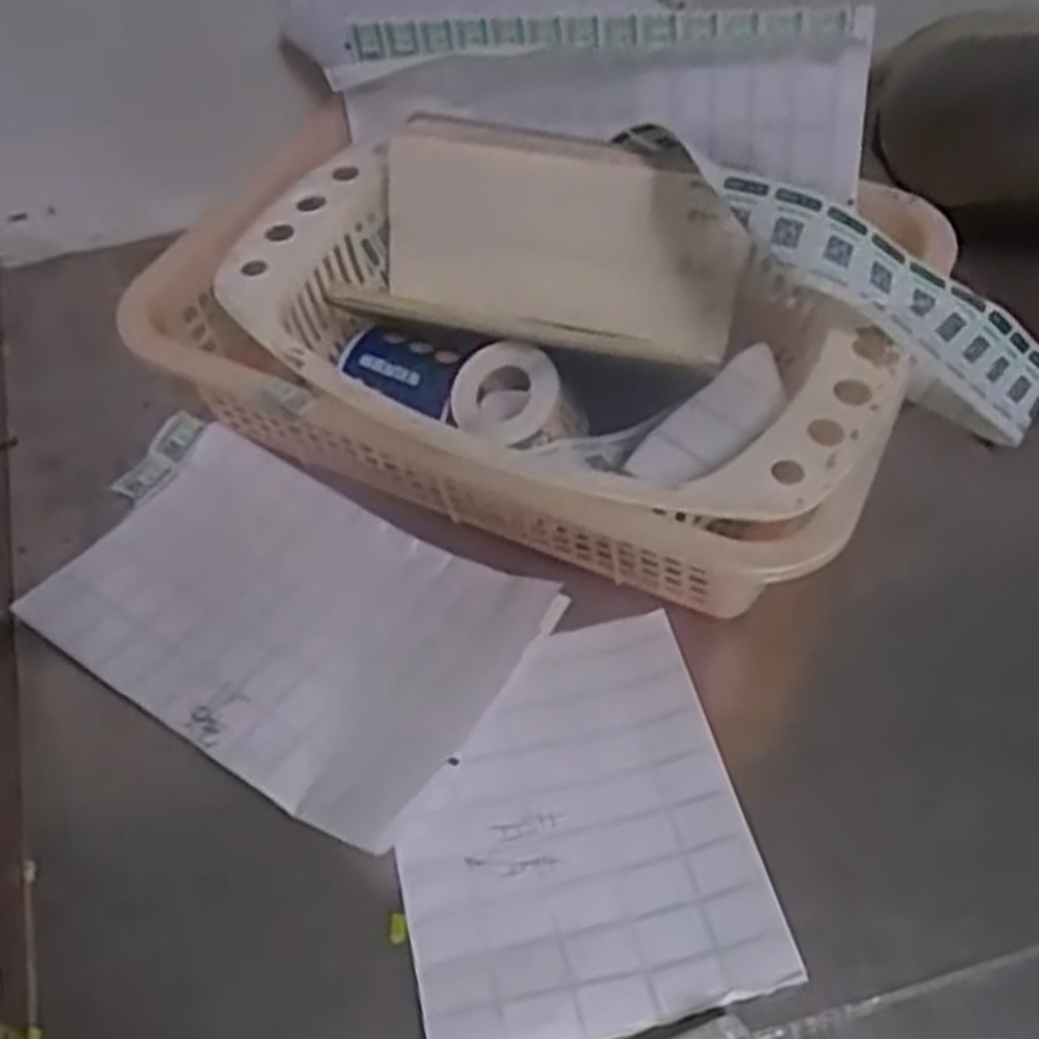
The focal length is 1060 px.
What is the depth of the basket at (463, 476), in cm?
51.6
